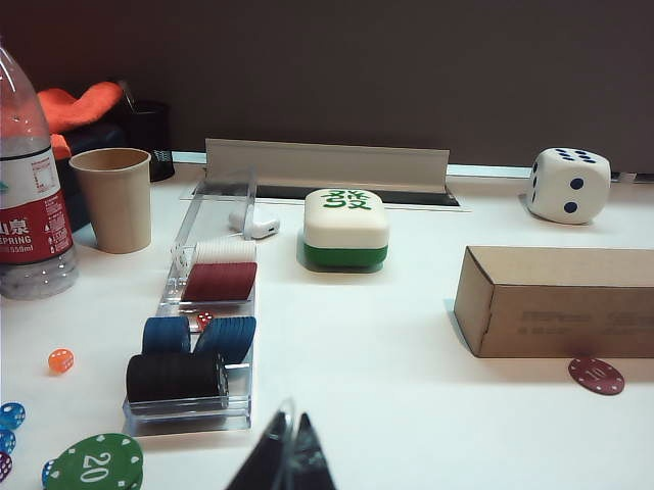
Give the lateral move that would center the gripper on the box near (529, 301). Measure in inches. Roughly is fine. Positive means right. Answer: 6
how far in front of the tool tip is the box near (529, 301), along the approach
Measure in inches. Roughly is fine. Answer: 9
In the left-right direction, how far is the bottle from the fingers in inches? Roughly is fine. Positive means right. Answer: -10
Camera-to-bottle range in inches? Roughly is fine. Answer: 15
